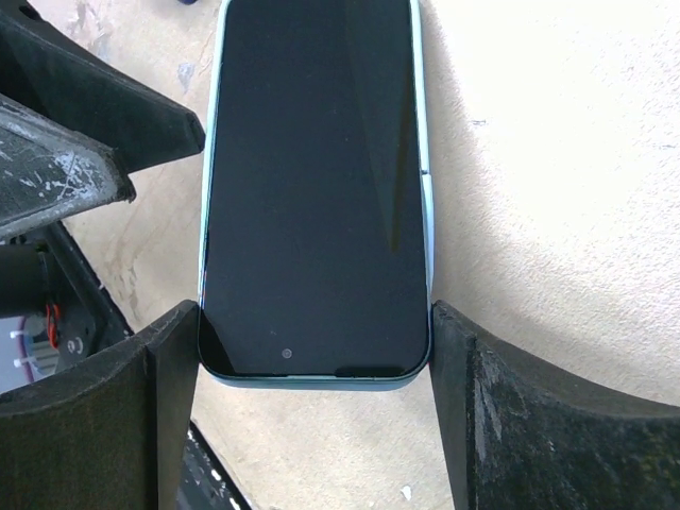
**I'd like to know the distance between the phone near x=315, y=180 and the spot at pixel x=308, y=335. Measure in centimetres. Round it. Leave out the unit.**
5

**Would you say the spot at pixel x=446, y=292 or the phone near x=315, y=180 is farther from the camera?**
spot at pixel x=446, y=292

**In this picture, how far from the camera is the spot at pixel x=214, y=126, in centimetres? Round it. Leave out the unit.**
16

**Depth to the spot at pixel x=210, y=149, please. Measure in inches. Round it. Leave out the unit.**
6

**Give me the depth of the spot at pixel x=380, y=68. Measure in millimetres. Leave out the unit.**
158

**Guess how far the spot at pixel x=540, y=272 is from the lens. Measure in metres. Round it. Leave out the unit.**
0.16

